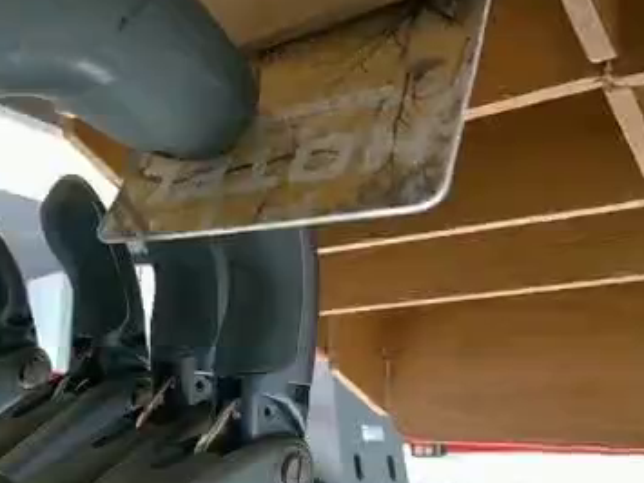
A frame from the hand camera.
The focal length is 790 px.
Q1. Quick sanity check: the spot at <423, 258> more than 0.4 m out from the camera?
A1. nope

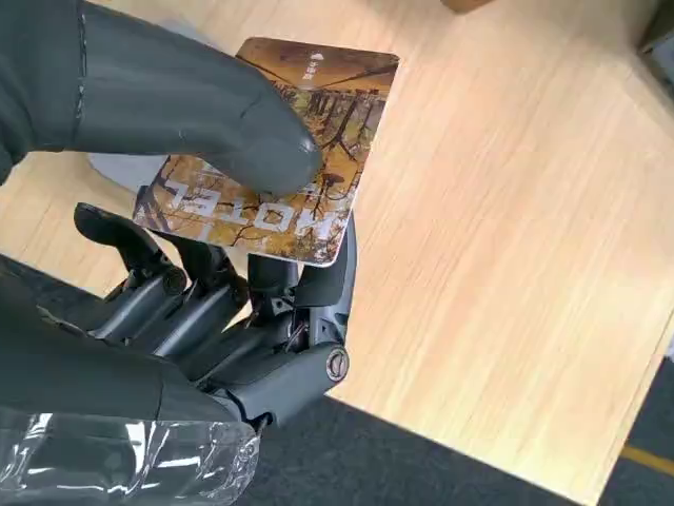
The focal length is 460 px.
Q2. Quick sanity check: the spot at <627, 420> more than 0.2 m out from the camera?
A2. yep

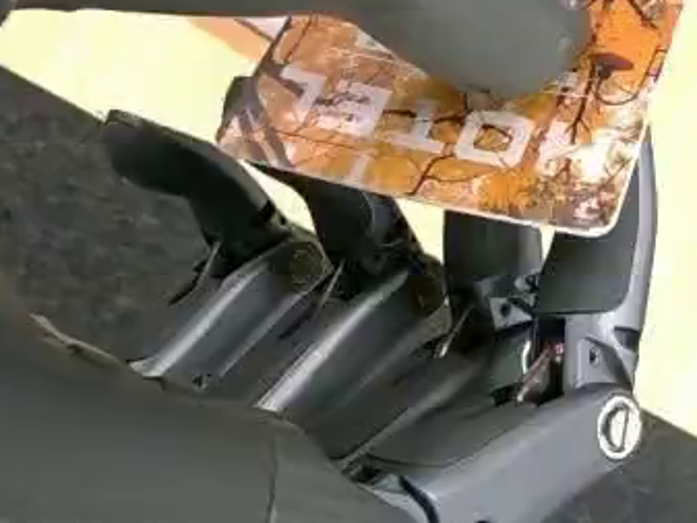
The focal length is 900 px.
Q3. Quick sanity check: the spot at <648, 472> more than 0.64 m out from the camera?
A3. yep

